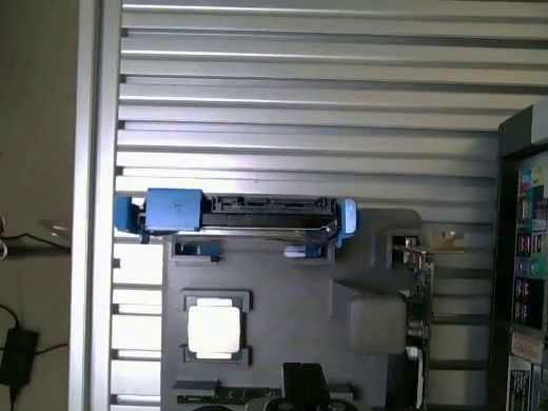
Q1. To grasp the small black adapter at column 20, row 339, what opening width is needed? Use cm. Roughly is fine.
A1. Best guess: 9 centimeters.

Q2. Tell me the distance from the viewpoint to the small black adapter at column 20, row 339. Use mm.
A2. Approximately 1197 millimeters.

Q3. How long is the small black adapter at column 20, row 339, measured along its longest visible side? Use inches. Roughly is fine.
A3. Best guess, 7 inches.

